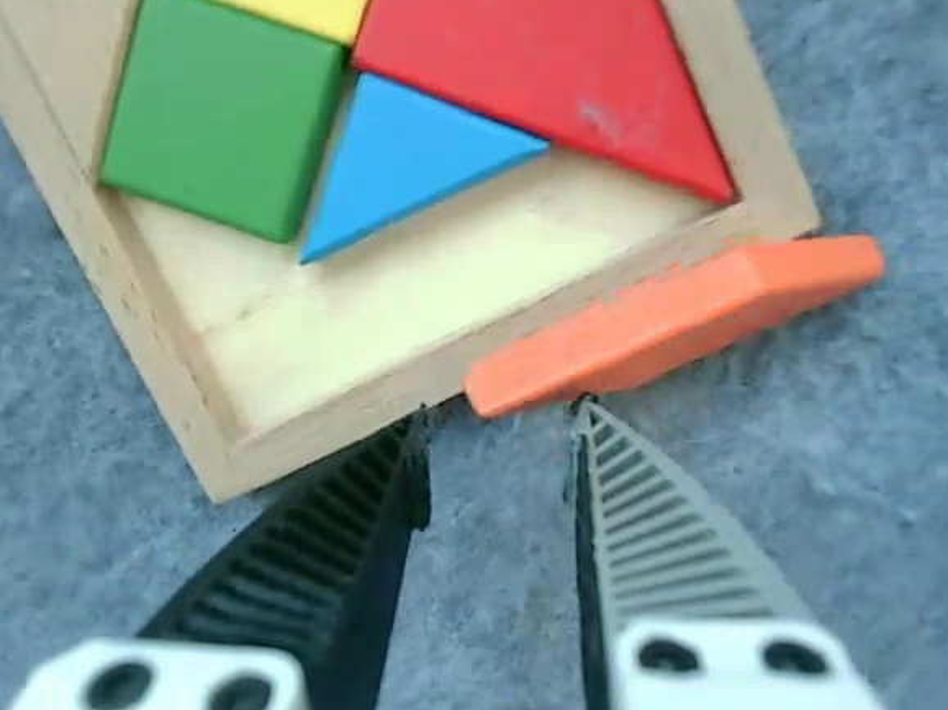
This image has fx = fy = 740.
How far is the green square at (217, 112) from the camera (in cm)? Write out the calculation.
Actual size ≈ 3.7 cm
Opposite edges: (121, 80), (322, 147)
Size in the image = √((322 − 121)² + (147 − 80)²) = 212 px
Depth = focal length × actual size ÷ size in the image = 740 × 3.7 ÷ 212 = 12.9 cm
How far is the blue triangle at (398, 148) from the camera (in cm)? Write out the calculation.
Actual size ≈ 2.4 cm
Opposite edges: (363, 74), (425, 205)
Size in the image = √((425 − 363)² + (205 − 74)²) = 145 px
Depth = focal length × actual size ÷ size in the image = 740 × 2.4 ÷ 145 = 12.2 cm
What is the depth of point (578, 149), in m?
0.125
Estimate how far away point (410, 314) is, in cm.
13.9
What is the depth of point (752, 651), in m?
0.074
